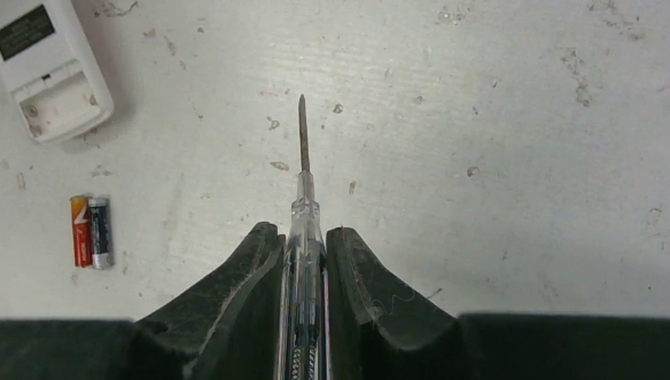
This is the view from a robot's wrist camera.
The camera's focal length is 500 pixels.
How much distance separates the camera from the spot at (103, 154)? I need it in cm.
29.9 cm
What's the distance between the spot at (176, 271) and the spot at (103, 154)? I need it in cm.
8.5 cm
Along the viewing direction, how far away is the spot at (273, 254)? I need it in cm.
11.4 cm
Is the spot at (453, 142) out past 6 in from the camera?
yep
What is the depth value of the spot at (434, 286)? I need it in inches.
10.4 in
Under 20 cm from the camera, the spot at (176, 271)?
nope
